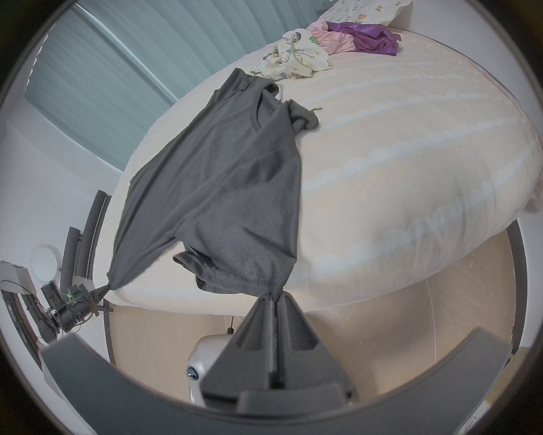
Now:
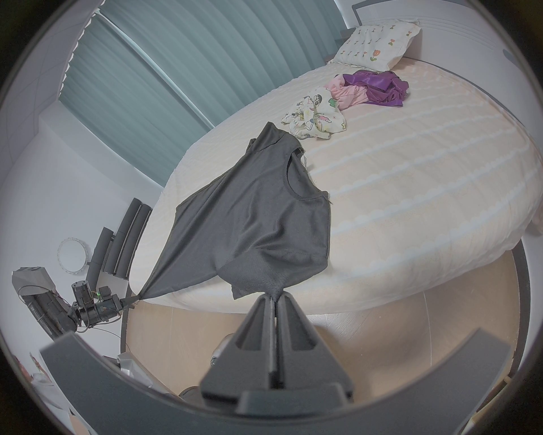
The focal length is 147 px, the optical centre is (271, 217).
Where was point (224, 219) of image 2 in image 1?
[172, 184]
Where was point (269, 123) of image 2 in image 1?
[236, 69]
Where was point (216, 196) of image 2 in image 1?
[166, 161]
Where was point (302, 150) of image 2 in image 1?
[277, 87]
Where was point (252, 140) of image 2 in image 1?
[216, 91]
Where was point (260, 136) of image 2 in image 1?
[225, 84]
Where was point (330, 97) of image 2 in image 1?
[311, 35]
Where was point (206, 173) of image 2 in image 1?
[162, 142]
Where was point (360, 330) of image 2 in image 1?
[357, 314]
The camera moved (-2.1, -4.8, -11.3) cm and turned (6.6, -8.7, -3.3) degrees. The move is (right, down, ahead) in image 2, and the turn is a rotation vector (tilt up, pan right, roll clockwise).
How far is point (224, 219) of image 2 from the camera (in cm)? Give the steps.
Match in image 1: (172, 184)
Lens distortion: too large to triangulate
Depth ~ 39.6 cm
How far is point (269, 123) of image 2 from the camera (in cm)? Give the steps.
Match in image 1: (236, 69)
Lens distortion: too large to triangulate
Depth ~ 47.9 cm
